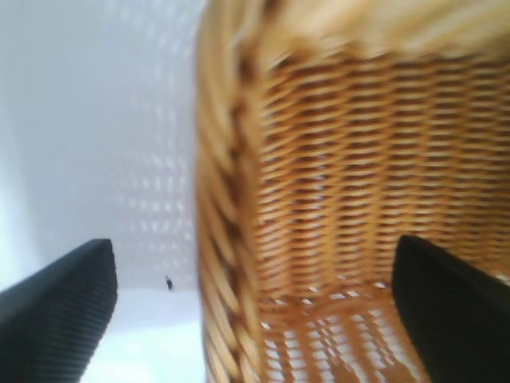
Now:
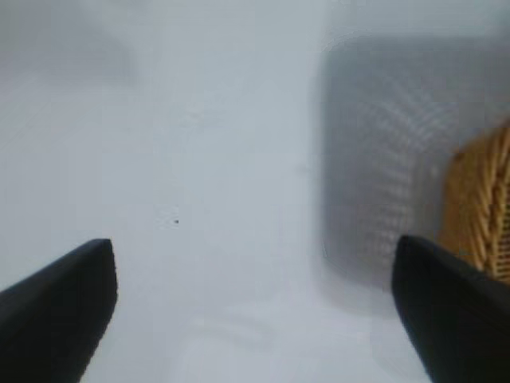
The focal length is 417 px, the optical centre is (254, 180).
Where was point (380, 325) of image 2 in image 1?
[145, 338]
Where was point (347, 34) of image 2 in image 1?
out of view
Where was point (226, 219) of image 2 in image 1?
out of view
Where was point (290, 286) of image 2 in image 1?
out of view
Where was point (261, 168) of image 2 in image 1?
out of view
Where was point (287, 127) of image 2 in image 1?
out of view
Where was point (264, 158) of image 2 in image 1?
out of view
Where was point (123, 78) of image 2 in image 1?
out of view
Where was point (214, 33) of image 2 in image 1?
out of view
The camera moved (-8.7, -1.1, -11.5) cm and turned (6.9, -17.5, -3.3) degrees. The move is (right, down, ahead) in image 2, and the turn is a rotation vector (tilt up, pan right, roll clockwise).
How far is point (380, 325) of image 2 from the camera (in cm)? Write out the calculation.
Match in image 1: (145, 338)
Lens distortion: small
Without the rotation = (145, 338) rotated by (-6.9, 17.5, 3.3) degrees = (262, 389)
Disparity in x = 262 - 380 = -118 px
Pixels from centre = 262 - 254 = 8 px
Depth = (focal length * move right - pixels from centre * move ahead) / disparity = (417 * (-8.7) - 8 * (-11.5)) / (-118) = (-3627.9 - (-92)) / (-118) = -3535.9 / (-118) = 30.0 cm
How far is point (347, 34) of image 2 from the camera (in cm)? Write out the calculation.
Match in image 1: out of view, so can't triangulate
Depth ~ 26.5 cm
